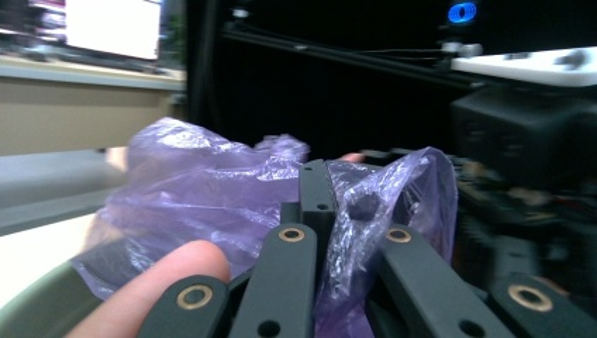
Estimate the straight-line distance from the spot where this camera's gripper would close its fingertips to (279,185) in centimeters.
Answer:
5.1

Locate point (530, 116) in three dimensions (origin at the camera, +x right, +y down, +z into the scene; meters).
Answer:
(0.074, -0.017, 0.097)

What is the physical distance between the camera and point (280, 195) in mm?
161

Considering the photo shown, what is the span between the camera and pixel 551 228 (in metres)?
0.094

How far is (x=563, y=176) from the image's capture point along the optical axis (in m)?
0.094

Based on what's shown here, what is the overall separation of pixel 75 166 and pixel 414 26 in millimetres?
2100

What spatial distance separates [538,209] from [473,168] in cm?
4.7

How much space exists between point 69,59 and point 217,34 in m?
0.778

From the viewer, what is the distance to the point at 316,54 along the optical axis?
1165 mm

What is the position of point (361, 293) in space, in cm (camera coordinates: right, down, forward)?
(1.5, 3.0, 7.3)

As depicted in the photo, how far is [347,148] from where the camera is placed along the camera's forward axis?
1.220m

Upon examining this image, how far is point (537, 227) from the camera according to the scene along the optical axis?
0.310ft

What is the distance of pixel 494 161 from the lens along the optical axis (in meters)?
0.121

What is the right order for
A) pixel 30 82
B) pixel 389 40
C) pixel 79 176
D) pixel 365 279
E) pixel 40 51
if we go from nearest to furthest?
pixel 365 279 → pixel 389 40 → pixel 30 82 → pixel 40 51 → pixel 79 176

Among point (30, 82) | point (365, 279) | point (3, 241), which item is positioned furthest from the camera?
point (30, 82)

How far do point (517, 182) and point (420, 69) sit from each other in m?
1.016

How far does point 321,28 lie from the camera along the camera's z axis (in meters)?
1.184

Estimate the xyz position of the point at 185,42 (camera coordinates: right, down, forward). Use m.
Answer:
(-0.549, -0.611, 1.472)

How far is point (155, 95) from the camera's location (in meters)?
1.700

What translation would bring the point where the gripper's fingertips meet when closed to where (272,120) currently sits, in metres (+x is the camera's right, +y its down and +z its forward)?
(-0.128, -0.228, 1.271)

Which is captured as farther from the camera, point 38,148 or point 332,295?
point 38,148

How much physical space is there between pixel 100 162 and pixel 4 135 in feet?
2.907

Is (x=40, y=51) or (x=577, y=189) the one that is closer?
(x=577, y=189)

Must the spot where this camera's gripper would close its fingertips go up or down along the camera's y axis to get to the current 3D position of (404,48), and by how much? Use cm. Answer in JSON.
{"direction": "up", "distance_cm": 42.1}

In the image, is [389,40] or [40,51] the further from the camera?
[40,51]

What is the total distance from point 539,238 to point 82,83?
1.736 meters

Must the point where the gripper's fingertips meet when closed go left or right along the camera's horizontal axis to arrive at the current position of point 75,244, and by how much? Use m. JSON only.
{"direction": "left", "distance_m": 0.344}
